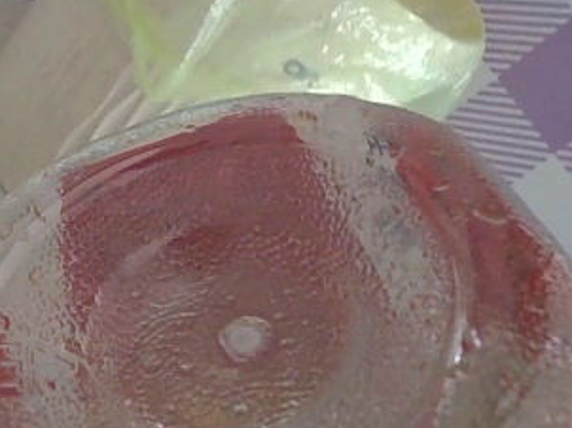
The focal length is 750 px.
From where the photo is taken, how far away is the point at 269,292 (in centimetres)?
7.3

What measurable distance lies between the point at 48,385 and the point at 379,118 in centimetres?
4.4

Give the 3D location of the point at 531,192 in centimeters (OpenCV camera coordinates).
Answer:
(22.4, -2.0, 68.1)

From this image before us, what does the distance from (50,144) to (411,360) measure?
47.2cm

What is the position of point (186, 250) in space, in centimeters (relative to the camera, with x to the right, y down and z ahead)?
(-1.0, 0.4, 7.7)

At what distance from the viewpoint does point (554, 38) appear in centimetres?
65.2

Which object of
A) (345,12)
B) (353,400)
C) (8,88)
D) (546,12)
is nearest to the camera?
(353,400)

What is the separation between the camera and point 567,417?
0.061 m

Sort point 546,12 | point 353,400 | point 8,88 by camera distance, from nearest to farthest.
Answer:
point 353,400
point 8,88
point 546,12

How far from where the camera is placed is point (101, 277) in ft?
0.247

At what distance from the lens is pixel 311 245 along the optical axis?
0.075 metres

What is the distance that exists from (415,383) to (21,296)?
3.8 centimetres

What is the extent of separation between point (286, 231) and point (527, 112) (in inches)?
25.31

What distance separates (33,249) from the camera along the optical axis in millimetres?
76

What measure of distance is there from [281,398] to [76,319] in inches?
0.85

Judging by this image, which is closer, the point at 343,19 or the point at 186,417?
the point at 186,417

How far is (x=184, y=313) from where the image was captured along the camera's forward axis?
0.239ft

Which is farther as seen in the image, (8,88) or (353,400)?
(8,88)

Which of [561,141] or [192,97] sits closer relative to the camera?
[192,97]

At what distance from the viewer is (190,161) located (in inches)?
3.24

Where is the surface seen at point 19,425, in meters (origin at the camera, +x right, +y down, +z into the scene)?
(-0.023, 0.018, 0.064)

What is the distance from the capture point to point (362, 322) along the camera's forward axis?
69 millimetres

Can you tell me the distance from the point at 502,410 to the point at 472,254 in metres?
0.015
